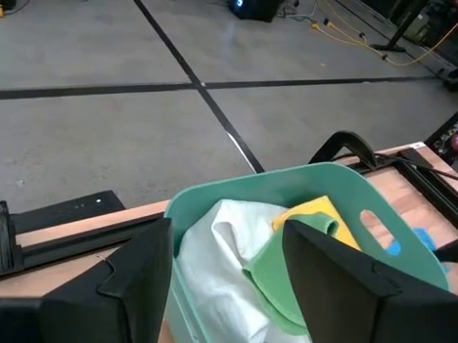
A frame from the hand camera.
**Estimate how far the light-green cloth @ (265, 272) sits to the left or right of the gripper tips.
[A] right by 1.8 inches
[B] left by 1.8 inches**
A

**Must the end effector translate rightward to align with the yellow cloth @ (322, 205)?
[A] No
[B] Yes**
B

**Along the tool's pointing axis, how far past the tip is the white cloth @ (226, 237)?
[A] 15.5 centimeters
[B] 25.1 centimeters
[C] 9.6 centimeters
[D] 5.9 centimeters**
A

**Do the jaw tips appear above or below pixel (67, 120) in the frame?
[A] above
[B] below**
B

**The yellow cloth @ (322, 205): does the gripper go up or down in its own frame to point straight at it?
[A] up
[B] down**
B

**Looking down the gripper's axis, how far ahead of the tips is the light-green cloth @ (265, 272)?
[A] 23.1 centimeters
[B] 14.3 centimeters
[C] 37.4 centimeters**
B

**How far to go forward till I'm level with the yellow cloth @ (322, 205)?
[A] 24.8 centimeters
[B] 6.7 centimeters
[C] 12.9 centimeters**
A

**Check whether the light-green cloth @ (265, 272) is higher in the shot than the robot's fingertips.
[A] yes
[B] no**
B

